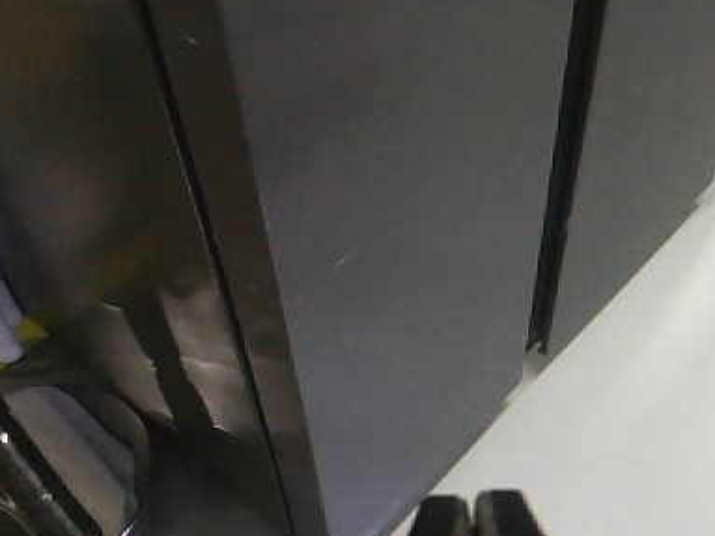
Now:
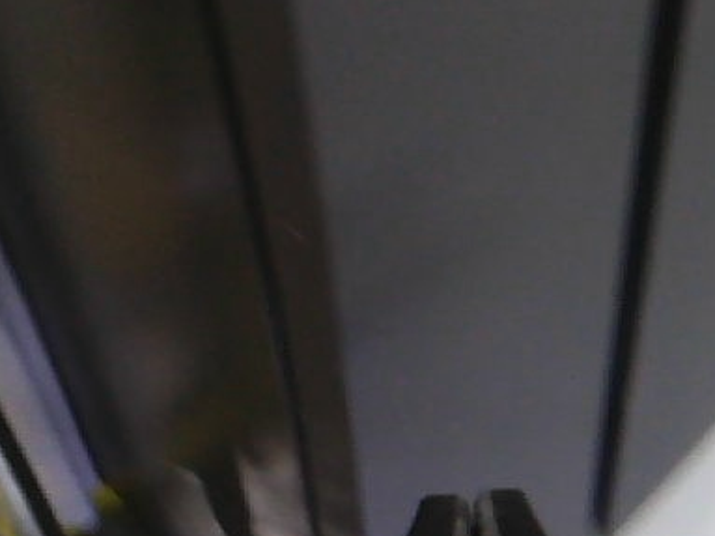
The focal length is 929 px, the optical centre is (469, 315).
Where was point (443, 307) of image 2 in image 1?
[367, 128]
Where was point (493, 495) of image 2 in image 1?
on the gripper
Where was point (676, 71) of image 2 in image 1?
out of view
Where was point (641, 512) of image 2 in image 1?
[582, 332]
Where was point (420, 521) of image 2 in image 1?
on the gripper
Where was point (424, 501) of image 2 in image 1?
on the gripper
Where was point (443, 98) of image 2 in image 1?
out of view
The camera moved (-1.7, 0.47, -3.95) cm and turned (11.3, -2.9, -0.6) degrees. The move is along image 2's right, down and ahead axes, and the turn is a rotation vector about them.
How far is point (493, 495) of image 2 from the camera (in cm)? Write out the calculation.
Match in image 1: it moves with the camera, so can't triangulate
Depth by eye ≈ 12.1 cm
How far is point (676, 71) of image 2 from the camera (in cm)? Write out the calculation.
Match in image 1: out of view, so can't triangulate
Depth by eye ≈ 81.8 cm
